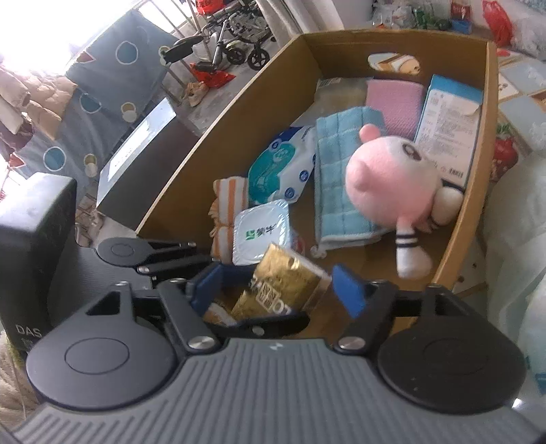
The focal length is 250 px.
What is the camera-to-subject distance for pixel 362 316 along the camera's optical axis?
0.070 metres

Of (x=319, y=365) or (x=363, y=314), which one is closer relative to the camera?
(x=319, y=365)

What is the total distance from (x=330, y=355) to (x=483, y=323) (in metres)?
0.049

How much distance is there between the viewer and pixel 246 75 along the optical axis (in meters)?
1.591

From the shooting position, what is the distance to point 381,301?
3.08 inches

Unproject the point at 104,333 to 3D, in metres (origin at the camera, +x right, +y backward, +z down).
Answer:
(-0.047, -0.051, 0.032)

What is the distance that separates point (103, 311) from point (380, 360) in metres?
0.087

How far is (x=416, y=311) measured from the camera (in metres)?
0.076

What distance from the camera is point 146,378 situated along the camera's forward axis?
41 millimetres

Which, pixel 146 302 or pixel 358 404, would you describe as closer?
pixel 358 404

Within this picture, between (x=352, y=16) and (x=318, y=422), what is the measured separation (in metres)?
1.745

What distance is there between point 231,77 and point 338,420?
200.1cm

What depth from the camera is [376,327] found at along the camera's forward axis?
6.3 cm

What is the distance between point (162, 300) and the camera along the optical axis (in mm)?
77

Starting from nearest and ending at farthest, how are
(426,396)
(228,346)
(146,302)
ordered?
(426,396)
(228,346)
(146,302)

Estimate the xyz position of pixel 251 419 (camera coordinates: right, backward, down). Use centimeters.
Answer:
(-0.5, -3.5, 3.7)

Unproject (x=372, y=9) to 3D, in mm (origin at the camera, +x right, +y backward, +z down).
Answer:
(608, -1181, -1326)

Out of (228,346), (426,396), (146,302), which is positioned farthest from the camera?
(146,302)

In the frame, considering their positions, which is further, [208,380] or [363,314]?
[363,314]

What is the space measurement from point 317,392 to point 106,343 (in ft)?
0.171

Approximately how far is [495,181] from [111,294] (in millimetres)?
288

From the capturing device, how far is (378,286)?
0.091 metres

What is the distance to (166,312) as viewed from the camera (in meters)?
0.072
